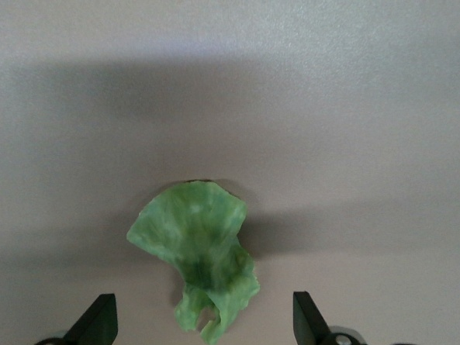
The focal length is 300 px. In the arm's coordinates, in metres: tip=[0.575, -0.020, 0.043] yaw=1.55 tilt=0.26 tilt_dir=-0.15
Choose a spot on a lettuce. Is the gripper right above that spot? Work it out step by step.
Lettuce: at (200, 260)
Spot straight below the gripper: (208, 268)
Gap right in the picture ≈ -0.005 m
Gap up in the picture ≈ 0.005 m
Picture right, in the arm's axes = (cos(yaw), sin(yaw)) = (cos(1.55), sin(1.55)) = (0.021, 1.000)
Picture up, in the arm's axes = (-sin(yaw), cos(yaw)) = (-1.000, 0.021)
Move = gap right * picture right + gap up * picture up = -0.005 * (0.021, 1.000) + 0.005 * (-1.000, 0.021) = (-0.005, -0.005) m
New position = tip + move = (0.575, -0.020) + (-0.005, -0.005) = (0.570, -0.025) m
Length of the move = sqrt((-0.005)^2 + (-0.005)^2) = 0.007 m
Lined up (within 0.02 m)? 0.007 < 0.02, so yes
